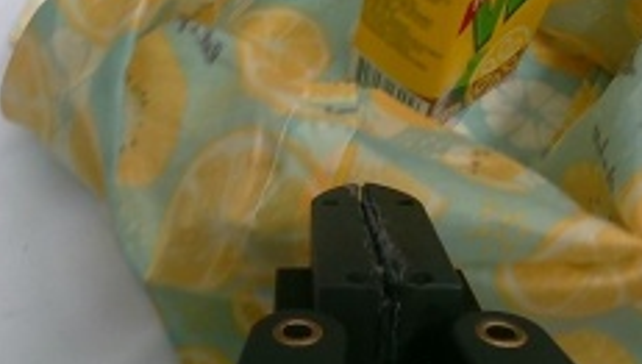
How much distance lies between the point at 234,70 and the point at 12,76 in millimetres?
71

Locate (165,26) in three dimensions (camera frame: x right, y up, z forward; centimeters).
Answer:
(-4.0, 4.0, 15.5)

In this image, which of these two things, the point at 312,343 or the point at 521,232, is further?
the point at 521,232

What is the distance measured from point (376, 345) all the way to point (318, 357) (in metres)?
0.014

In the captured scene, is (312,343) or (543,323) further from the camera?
(543,323)

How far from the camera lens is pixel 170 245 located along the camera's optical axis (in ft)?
0.436

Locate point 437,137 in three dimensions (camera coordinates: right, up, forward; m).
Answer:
(0.027, 0.010, 0.143)

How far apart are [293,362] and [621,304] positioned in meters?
0.099

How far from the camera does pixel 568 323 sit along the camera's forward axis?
141 mm

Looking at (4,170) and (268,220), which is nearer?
(268,220)

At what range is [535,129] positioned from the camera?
9.63 inches

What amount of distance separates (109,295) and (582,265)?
13.6 centimetres

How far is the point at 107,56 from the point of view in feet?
0.459

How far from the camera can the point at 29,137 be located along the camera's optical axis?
8.62 inches

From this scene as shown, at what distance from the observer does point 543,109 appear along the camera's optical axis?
0.251 meters

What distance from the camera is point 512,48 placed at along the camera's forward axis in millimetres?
240

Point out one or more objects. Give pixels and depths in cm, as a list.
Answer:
- cloth (623, 240): 12.4 cm

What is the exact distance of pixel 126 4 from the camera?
14.6 centimetres
